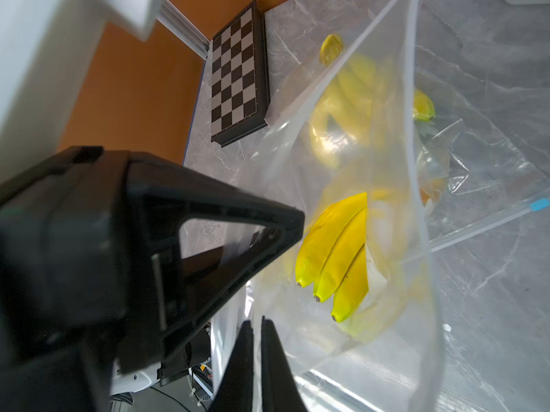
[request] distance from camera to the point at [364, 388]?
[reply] ~0.339 meters
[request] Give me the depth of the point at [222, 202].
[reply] ~0.085 meters
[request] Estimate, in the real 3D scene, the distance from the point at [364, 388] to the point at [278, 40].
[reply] ~0.658 meters
